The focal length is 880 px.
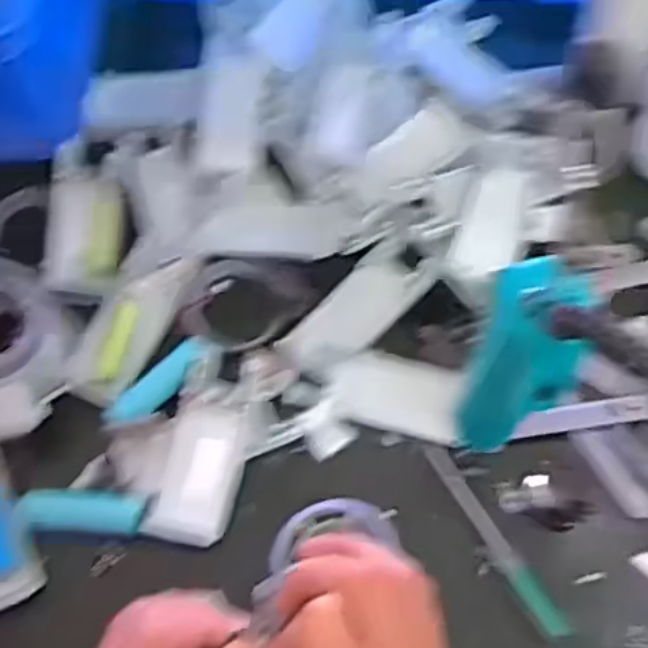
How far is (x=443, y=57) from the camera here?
1.979 feet

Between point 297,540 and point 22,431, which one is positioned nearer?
point 297,540

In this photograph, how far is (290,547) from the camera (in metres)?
0.421

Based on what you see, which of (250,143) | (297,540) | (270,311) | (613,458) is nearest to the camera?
(297,540)

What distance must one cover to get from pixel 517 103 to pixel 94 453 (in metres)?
0.351

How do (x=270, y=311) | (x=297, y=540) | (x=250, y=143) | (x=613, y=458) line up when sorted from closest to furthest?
(x=297, y=540) < (x=613, y=458) < (x=270, y=311) < (x=250, y=143)

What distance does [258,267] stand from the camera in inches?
20.93

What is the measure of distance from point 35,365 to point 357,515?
198 mm

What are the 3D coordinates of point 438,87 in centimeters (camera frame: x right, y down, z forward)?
(7.9, -16.1, 59.8)

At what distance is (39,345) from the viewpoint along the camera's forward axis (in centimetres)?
49.5

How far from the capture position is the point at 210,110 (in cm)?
57.4

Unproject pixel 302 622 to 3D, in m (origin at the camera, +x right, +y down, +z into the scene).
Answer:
(-0.009, 0.129, 0.376)

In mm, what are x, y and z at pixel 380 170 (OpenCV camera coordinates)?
(36, -97, 552)

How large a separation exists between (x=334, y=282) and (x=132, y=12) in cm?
33.2

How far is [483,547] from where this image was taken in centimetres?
45.3

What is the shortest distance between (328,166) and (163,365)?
0.167m

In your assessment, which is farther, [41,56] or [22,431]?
[41,56]

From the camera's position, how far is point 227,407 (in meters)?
0.493

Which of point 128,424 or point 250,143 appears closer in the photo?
point 128,424

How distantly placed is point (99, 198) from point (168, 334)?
0.343 feet

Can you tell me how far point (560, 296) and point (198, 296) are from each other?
292 mm

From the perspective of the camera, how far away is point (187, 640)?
38.2cm

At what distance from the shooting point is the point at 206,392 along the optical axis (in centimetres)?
49.3
